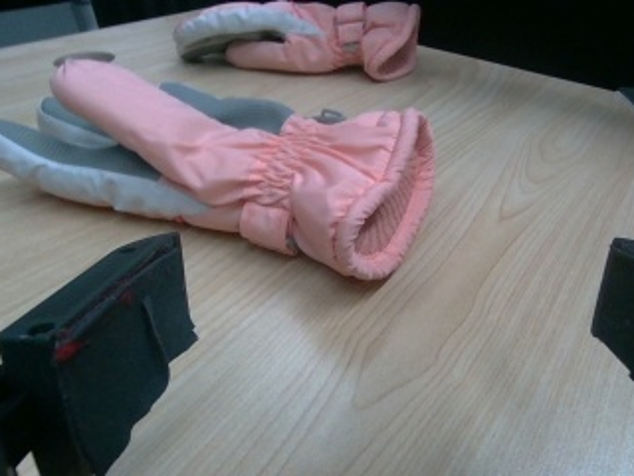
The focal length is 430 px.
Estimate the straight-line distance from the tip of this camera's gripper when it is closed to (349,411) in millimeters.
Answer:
54

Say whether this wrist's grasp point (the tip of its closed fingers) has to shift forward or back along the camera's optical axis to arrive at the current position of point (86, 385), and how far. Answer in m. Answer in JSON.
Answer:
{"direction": "back", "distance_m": 0.049}

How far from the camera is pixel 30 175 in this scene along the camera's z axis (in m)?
0.21

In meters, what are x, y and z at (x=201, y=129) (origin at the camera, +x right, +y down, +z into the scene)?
(-0.050, -0.047, 0.190)

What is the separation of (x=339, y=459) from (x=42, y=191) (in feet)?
0.68

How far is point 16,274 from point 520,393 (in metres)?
0.20

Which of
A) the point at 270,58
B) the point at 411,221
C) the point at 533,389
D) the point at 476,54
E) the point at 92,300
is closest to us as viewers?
the point at 92,300

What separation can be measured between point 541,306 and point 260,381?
0.372 ft

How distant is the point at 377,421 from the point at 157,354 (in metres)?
0.08

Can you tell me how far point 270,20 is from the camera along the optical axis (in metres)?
0.34

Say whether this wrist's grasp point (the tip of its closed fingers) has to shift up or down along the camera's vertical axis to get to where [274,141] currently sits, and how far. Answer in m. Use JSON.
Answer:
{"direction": "up", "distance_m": 0.049}

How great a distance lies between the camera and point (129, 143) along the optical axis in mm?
192

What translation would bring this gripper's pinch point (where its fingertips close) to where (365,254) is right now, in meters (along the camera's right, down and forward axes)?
(0.001, -0.001, 0.058)

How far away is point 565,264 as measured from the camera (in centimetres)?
18.5

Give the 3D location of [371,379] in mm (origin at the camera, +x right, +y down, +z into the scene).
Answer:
(19, 48, 145)

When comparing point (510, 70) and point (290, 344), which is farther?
point (510, 70)

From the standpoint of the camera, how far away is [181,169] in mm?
184

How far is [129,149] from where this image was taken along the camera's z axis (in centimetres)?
19.7

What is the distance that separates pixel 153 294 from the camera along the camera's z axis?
0.08 meters

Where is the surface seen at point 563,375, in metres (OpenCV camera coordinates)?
(0.086, 0.048, 0.143)

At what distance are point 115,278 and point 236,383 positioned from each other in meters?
0.08

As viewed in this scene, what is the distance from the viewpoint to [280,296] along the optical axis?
0.17 m

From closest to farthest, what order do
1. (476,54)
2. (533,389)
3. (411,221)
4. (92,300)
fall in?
(92,300), (533,389), (411,221), (476,54)

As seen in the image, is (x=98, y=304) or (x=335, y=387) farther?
(x=335, y=387)

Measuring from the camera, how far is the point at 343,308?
0.555ft

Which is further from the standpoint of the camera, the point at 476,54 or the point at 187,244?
the point at 476,54

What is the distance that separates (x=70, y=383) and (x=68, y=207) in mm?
190
